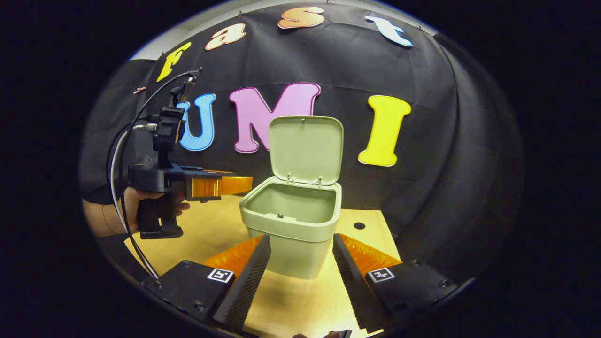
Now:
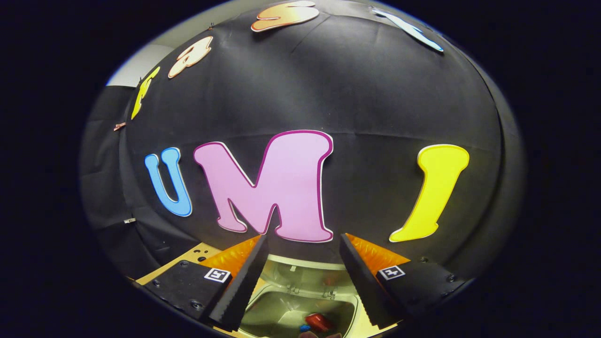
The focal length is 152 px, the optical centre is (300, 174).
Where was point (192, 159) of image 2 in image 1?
[225, 100]
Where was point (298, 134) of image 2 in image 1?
[302, 84]
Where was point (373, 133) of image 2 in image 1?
[342, 86]
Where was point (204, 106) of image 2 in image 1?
[243, 67]
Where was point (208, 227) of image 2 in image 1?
[221, 157]
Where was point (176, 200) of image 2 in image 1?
[199, 135]
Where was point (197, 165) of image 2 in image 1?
[229, 104]
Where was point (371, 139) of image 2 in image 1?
[340, 89]
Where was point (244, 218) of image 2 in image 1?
[259, 137]
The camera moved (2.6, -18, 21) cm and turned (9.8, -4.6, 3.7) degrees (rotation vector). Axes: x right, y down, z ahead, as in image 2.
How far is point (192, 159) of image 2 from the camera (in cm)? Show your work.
Match in image 1: (225, 100)
Lens distortion: too large to triangulate
Estimated depth ~ 33.0 cm
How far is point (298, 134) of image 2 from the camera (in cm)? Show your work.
Match in image 1: (302, 84)
Lens distortion: too large to triangulate
Estimated depth ~ 25.2 cm
